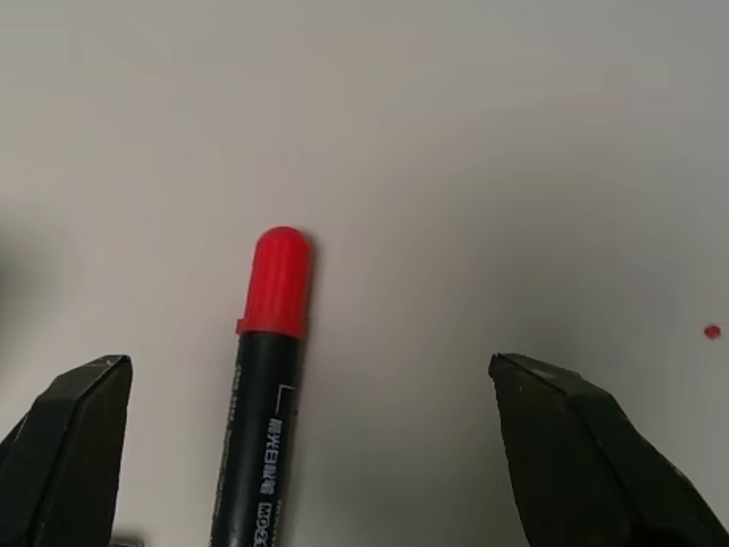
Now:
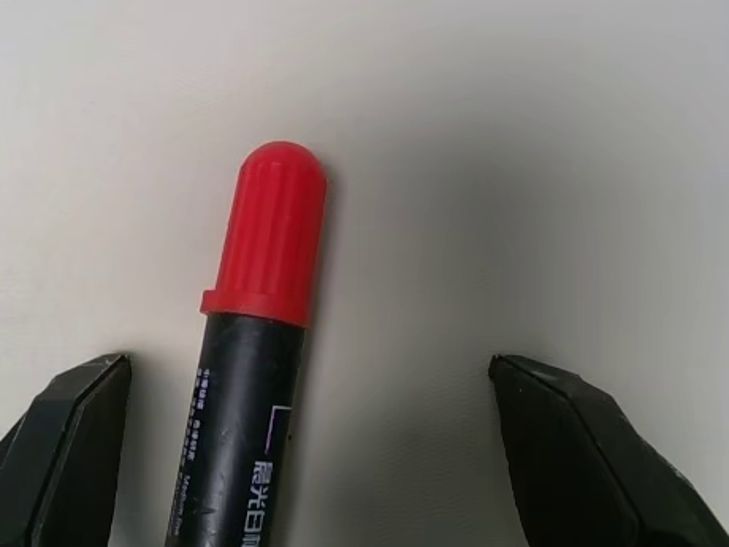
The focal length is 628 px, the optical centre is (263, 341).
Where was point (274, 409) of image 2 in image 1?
[281, 387]
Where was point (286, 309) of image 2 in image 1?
[285, 326]
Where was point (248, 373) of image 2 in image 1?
[263, 365]
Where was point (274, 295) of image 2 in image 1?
[278, 317]
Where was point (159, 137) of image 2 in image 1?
[207, 227]
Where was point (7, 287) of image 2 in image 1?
[118, 326]
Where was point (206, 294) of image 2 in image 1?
[239, 321]
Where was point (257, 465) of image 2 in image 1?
[272, 421]
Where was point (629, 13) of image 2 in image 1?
[506, 123]
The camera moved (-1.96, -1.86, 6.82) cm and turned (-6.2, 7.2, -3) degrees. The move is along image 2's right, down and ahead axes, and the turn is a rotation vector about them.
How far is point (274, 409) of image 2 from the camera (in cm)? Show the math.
In image 1: (281, 387)
Lens distortion: small
With the camera's turn undone = (281, 387) rotated by (6.2, -7.2, 3) degrees = (201, 318)
Parallax in y = 318 - 409 = -91 px
Pixels from centre = 318 - 341 = -23 px
Depth = (focal length * move down - pixels from centre * move ahead) / parallax = (628 * (-1.86) - (-23) * 6.82) / (-91) = (-1168.08 - (-156.86)) / (-91) = -1011.22 / (-91) = 11.1 cm
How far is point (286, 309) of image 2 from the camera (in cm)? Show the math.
In image 1: (285, 326)
Lens distortion: small
With the camera's turn undone = (285, 326) rotated by (6.2, -7.2, 3) degrees = (208, 256)
Parallax in x = 208 - 286 = -78 px
Pixels from centre = 208 - 263 = -55 px
Depth = (focal length * move right - pixels from centre * move ahead) / parallax = (628 * (-1.96) - (-55) * 6.82) / (-78) = (-1230.88 - (-375.1)) / (-78) = -855.78 / (-78) = 11.0 cm
